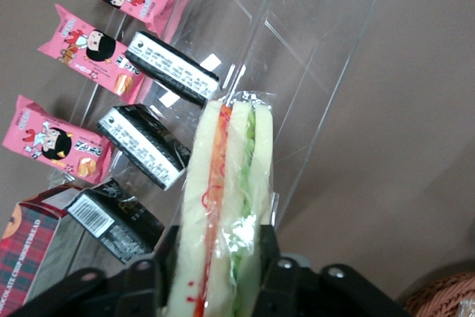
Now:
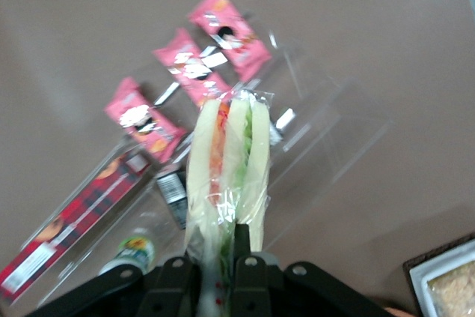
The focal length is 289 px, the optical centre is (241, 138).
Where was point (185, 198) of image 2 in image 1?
[117, 222]
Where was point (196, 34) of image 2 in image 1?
[96, 14]
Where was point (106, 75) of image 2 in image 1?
[10, 106]
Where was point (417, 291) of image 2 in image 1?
out of view
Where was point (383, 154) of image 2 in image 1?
[396, 69]
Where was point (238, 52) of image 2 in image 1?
[139, 2]
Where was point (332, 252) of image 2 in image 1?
[380, 222]
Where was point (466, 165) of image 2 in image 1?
out of view
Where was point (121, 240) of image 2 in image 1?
hidden
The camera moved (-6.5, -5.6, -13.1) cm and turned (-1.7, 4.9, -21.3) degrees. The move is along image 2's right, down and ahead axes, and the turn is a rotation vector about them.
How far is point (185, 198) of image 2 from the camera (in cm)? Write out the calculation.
In image 1: (117, 222)
Lens distortion: small
Corrected for the turn = (117, 222) rotated by (1.7, -4.9, 21.3) degrees = (66, 159)
Parallax in x = 66 − 185 = -119 px
Pixels from centre = 66 − 241 = -175 px
Depth = (focal length × move right − pixels from centre × move ahead) ÷ parallax = (289 × (-6.5) − (-175) × (-13.1)) ÷ (-119) = (-1878.5 − 2292.5) ÷ (-119) = -4171 ÷ (-119) = 35.1 cm
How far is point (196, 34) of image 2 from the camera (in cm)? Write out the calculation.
In image 1: (96, 14)
Lens distortion: small
Corrected for the turn = (96, 14) rotated by (1.7, -4.9, 21.3) degrees = (123, -53)
Parallax in y = -53 − 34 = -87 px
Pixels from centre = -53 − 138 = -191 px
Depth = (focal length × move down − pixels from centre × move ahead) ÷ parallax = (289 × (-5.6) − (-191) × (-13.1)) ÷ (-87) = (-1618.4 − 2502.1) ÷ (-87) = -4120.5 ÷ (-87) = 47.4 cm
